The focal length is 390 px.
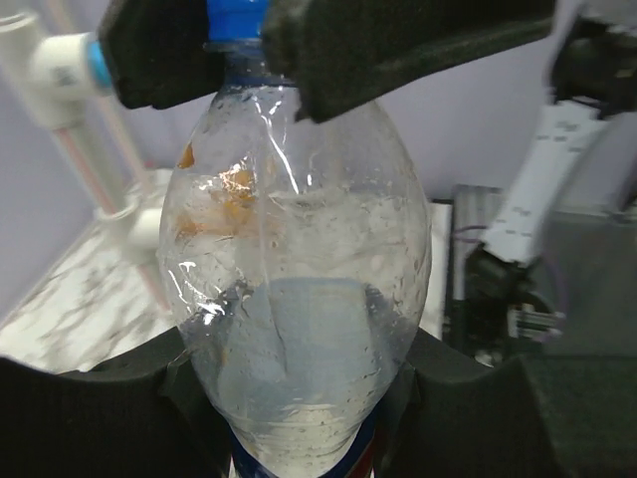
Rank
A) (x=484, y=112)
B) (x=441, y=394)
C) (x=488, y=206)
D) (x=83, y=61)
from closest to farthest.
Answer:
(x=441, y=394) < (x=83, y=61) < (x=484, y=112) < (x=488, y=206)

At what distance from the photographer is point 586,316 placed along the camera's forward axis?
59.9 centimetres

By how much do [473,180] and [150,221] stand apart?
2.192 ft

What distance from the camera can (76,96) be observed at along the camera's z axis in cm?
24.7

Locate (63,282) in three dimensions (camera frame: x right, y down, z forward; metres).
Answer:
(-0.477, 0.071, 0.711)

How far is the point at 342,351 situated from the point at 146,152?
1.03m

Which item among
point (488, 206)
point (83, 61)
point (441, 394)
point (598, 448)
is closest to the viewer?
point (598, 448)

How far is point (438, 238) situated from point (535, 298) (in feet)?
0.64

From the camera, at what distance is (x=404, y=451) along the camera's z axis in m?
0.07

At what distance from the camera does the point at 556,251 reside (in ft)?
2.28

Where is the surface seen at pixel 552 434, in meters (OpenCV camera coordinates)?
(0.020, 0.017, 0.034)

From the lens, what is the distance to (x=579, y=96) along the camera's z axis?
390mm

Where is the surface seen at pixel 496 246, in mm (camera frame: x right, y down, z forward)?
(222, 3, 495)

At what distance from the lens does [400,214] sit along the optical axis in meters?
0.08

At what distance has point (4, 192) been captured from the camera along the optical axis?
2.131 feet

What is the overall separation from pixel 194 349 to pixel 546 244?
76.3cm

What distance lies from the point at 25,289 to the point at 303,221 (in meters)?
0.83

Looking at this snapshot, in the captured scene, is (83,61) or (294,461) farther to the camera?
(83,61)

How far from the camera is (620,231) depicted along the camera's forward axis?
0.71 meters

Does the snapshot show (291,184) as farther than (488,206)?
No

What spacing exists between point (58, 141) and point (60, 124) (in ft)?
0.06

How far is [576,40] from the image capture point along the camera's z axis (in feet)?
1.24
